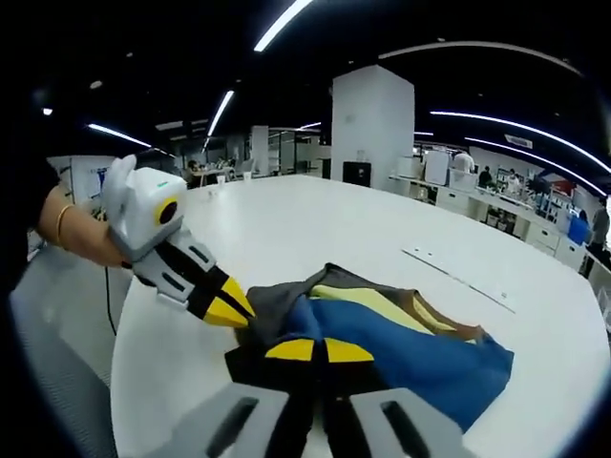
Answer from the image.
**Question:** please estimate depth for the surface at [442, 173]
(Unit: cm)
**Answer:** Somewhere near 185.9 centimeters.

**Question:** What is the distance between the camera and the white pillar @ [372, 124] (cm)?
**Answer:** The white pillar @ [372, 124] sits about 240.2 centimeters away.

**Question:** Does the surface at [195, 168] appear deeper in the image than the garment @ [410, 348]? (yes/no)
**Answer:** yes

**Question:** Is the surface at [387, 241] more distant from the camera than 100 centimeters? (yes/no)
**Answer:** no

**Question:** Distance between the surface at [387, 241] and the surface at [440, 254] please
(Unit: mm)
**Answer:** Somewhere around 140 millimeters.

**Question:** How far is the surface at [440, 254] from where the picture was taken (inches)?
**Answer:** 16.3 inches or so.

